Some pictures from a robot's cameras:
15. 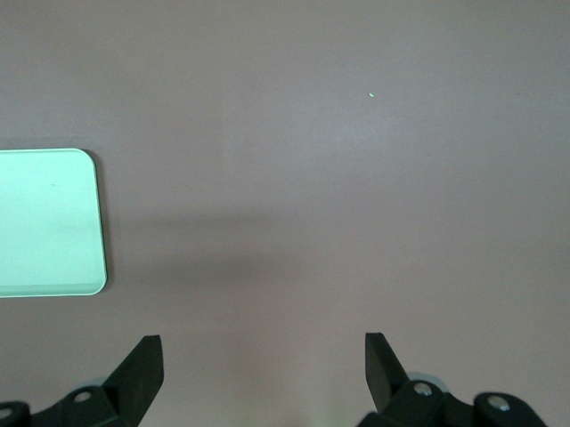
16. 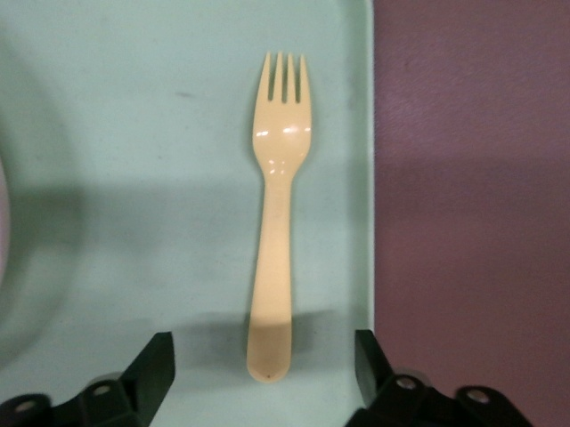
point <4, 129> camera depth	14.6 centimetres
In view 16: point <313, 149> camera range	15.9 centimetres
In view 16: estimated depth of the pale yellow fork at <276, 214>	16.0 centimetres
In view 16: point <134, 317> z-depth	16.5 centimetres
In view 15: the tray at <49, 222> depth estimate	61.2 centimetres
